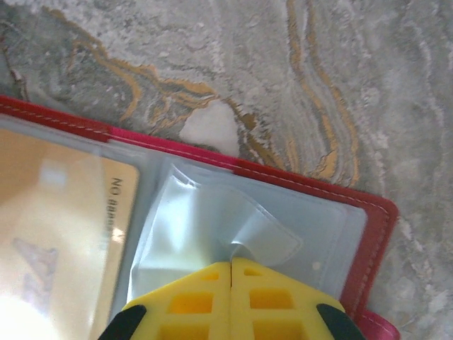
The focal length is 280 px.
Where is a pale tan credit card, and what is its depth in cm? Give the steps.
Pixel: (66, 197)
Edges: (34, 312), (70, 148)
Size in pixels = sqrt((70 - 34)^2 + (312 - 148)^2) = 168 px
Actual size ≈ 5.9 cm
Depth = focal length * actual size / size in pixels = 280 * 5.9 / 168 = 9.8 cm
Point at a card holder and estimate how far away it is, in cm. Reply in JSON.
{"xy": [340, 227], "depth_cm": 9.6}
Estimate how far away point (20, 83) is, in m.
0.095
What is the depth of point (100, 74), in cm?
9.3
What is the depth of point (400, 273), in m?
0.101
